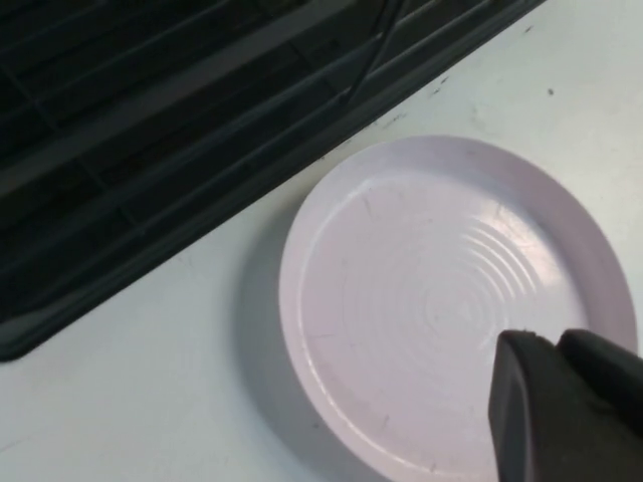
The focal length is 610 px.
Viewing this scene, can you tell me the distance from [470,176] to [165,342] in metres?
0.193

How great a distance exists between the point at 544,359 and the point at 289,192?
0.822ft

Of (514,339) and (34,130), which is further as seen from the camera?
(34,130)

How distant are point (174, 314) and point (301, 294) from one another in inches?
2.52

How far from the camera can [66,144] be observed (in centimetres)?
18.8

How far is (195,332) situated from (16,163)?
13.7 cm

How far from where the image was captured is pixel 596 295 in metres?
0.333

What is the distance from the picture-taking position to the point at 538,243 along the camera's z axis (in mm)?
345

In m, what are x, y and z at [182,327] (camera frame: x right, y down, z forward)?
(-0.065, 0.039, 0.299)

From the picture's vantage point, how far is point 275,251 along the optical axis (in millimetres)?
324

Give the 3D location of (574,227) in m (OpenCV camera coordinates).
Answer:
(0.144, -0.012, 0.341)

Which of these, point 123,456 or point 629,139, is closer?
point 123,456

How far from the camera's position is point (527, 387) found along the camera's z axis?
9.1cm

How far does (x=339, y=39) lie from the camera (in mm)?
379

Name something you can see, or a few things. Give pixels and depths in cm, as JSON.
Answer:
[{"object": "plate", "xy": [442, 291], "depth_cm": 32.5}]

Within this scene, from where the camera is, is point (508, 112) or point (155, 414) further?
point (508, 112)

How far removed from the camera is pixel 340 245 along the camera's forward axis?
326mm

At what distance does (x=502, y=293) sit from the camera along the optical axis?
0.330 metres
